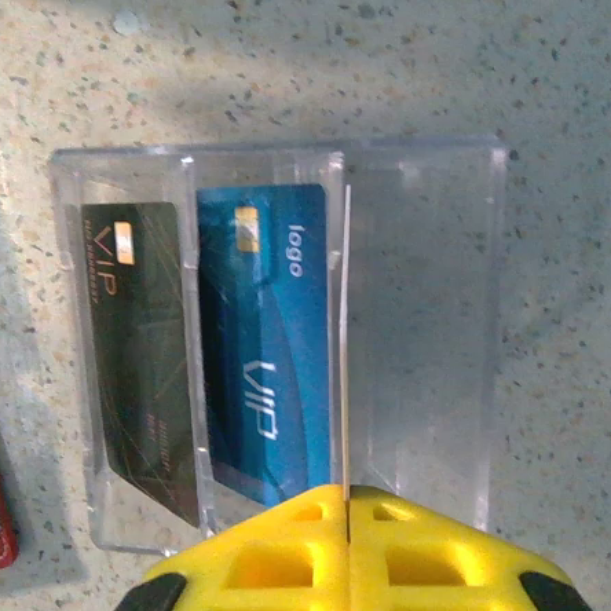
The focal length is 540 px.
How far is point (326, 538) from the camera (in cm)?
7.1
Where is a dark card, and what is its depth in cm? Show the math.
Position in the image: (130, 238)
Opposite edges: (128, 204), (148, 495)
Size in pixels = √((148 - 128)² + (495 - 204)²) = 292 px
Actual size ≈ 7.9 cm
Distance from the camera = focal length × actual size / size in pixels = 540 × 7.9 / 292 = 14.6 cm
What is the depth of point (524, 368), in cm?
18.4
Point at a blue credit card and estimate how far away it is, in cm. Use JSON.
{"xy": [262, 233], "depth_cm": 12.3}
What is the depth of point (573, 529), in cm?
19.7
